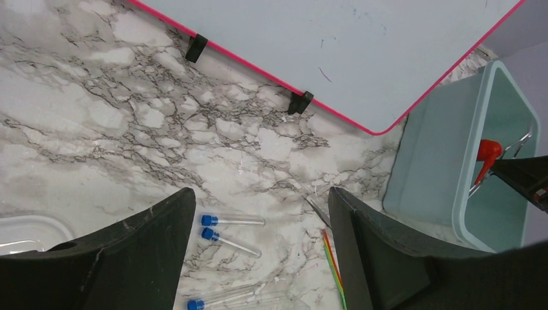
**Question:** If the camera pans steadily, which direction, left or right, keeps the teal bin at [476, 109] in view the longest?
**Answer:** right

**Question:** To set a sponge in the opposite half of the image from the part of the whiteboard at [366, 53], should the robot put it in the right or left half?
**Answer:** left

